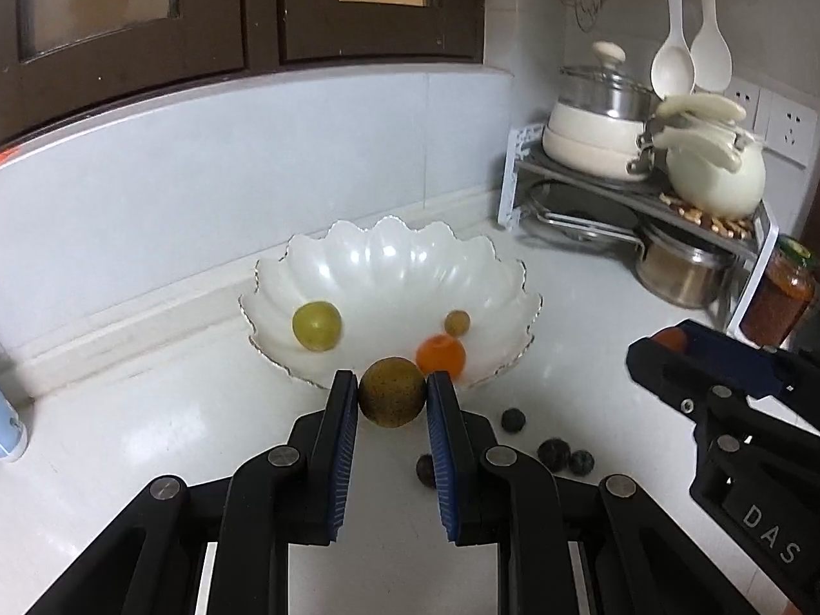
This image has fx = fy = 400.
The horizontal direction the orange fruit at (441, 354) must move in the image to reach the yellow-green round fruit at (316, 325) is left.
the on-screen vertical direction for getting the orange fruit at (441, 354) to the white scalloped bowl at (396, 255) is up
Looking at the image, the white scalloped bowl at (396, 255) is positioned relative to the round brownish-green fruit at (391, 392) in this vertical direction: up.
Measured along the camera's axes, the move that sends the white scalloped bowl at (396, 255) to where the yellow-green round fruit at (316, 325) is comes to 7.6 cm left, 7.2 cm down and 12.2 cm back.
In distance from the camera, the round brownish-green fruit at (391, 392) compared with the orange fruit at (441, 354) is closer.
